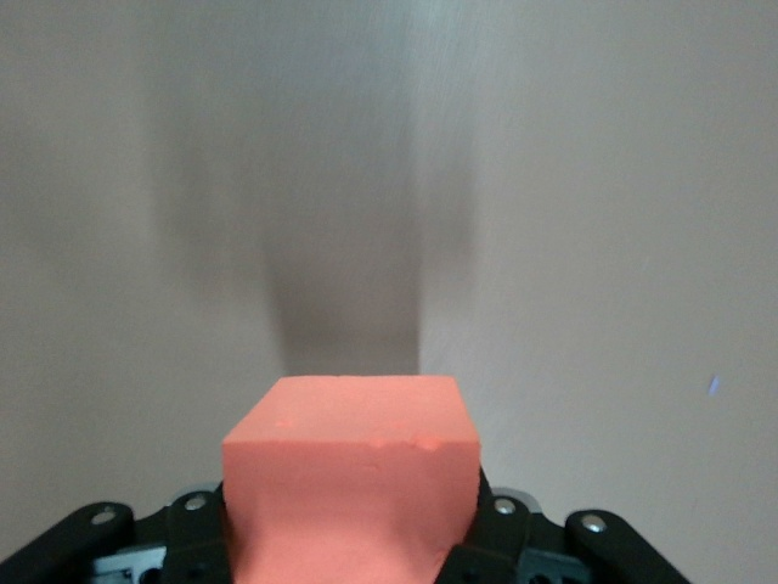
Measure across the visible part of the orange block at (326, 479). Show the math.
True size ≈ 6.1 cm
Opposite edges: (224, 479), (478, 479)
Size in pixels = 478 − 224 = 254 px
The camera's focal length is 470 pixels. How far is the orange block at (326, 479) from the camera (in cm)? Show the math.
Distance = focal length × true size ÷ size in pixels = 470 × 6.1 ÷ 254 = 11.3 cm
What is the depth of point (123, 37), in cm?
20.6
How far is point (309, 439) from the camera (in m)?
0.112
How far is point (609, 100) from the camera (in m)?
0.213
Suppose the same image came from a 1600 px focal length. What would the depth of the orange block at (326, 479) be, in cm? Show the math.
Distance = focal length × true size ÷ size in pixels = 1600 × 6.1 ÷ 254 = 38.4 cm
